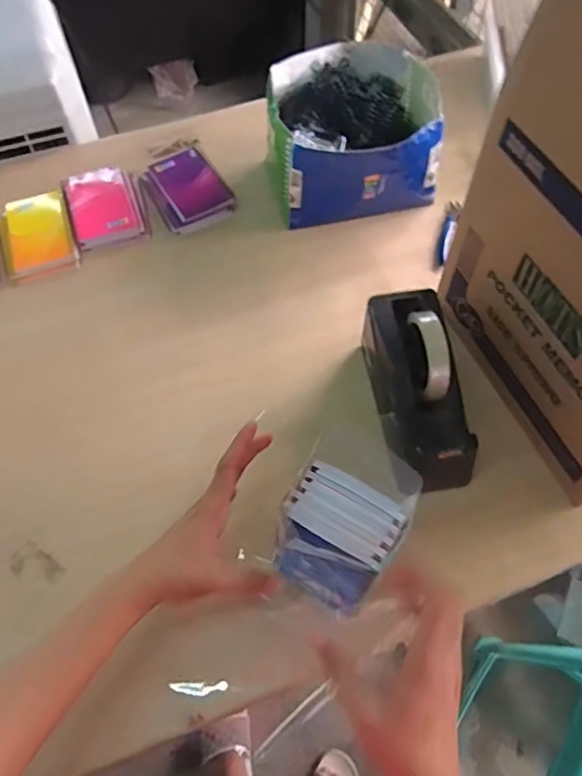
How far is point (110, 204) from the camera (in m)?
0.788
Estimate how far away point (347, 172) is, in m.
0.721
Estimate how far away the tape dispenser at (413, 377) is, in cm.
58.3
